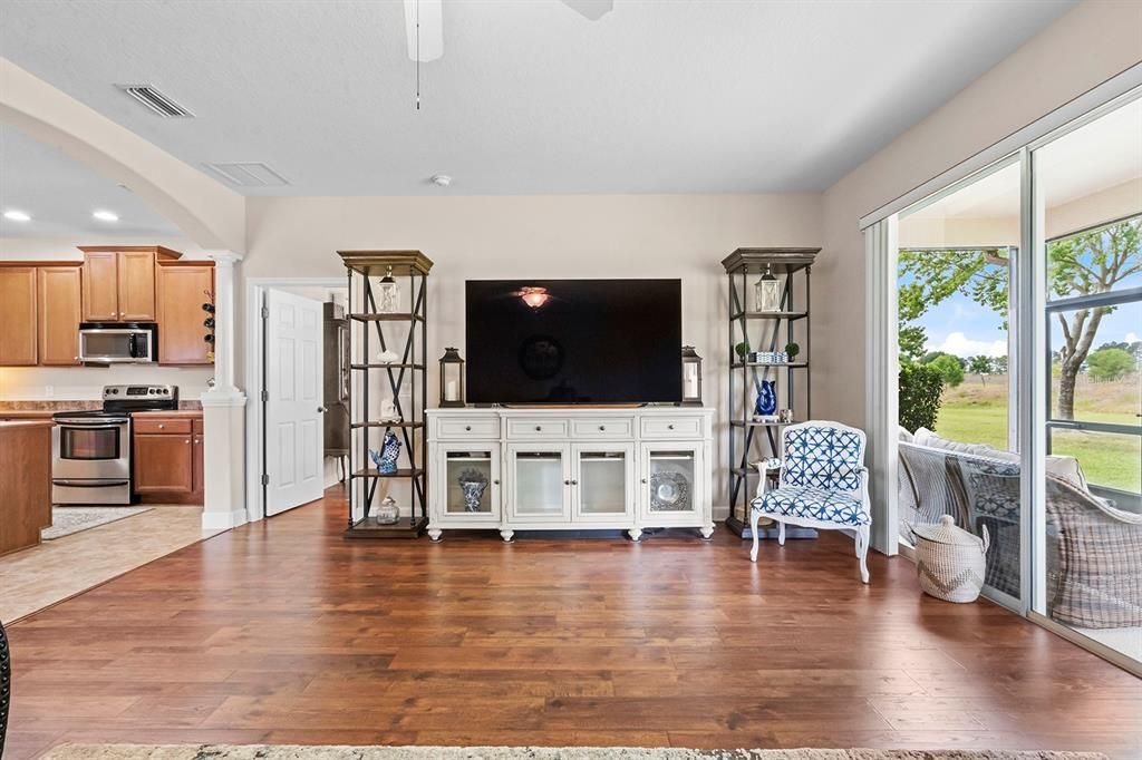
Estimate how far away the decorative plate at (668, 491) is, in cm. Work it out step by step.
Edges: (650, 491), (691, 491)
Physical size ~ 30.2 cm
Size in pixels = 691 - 650 = 41 px
Focal length ~ 550 px
Depth = focal length * physical size / size in pixels = 550 * 30.2 / 41 = 405.1 cm
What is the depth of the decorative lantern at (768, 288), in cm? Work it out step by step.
Edges: (769, 263), (769, 312)
Physical size ~ 37.7 cm
Size in pixels = 312 - 263 = 49 px
Depth = focal length * physical size / size in pixels = 550 * 37.7 / 49 = 423.2 cm
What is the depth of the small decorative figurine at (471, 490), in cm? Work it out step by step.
Edges: (473, 469), (473, 512)
Physical size ~ 32.1 cm
Size in pixels = 512 - 469 = 43 px
Depth = focal length * physical size / size in pixels = 550 * 32.1 / 43 = 410.6 cm
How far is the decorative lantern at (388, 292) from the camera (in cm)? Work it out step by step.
Edges: (387, 267), (390, 313)
Physical size ~ 35.8 cm
Size in pixels = sqrt((390 - 387)**2 + (313 - 267)**2) = 46 px
Depth = focal length * physical size / size in pixels = 550 * 35.8 / 46 = 428.0 cm
